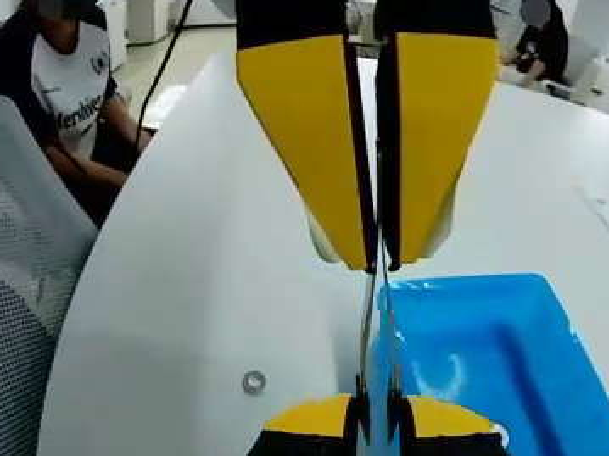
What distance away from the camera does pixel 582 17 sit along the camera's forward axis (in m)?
2.51

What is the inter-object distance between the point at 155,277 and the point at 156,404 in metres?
0.10

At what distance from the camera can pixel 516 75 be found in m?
1.73

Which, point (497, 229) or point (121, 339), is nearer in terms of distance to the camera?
point (121, 339)

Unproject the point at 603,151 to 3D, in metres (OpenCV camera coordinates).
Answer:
(0.578, -0.161, 0.517)

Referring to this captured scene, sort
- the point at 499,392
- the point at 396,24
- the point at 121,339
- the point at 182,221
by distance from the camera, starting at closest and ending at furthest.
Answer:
1. the point at 396,24
2. the point at 499,392
3. the point at 121,339
4. the point at 182,221

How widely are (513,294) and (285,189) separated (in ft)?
0.74

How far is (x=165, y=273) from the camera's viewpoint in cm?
26.3

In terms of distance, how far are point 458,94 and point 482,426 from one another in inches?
3.12

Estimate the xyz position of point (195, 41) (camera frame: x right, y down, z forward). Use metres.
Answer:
(-1.302, -2.032, 3.500)

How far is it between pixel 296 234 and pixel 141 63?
137.15 inches

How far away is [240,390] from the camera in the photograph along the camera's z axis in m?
0.20

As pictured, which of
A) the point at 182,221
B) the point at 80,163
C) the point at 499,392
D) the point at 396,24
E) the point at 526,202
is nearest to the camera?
the point at 396,24

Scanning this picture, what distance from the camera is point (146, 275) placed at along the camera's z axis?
260 millimetres

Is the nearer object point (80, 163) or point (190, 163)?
point (190, 163)

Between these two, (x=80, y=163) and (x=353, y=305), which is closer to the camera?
(x=353, y=305)

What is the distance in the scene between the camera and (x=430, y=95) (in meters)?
0.06

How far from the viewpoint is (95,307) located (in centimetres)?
23.4

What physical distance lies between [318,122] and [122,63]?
3.81 metres

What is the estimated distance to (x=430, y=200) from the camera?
66mm

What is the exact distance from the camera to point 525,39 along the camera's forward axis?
1749 mm

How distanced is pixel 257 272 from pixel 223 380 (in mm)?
90

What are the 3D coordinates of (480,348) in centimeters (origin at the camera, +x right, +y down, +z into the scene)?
(12.0, 8.5, 21.8)
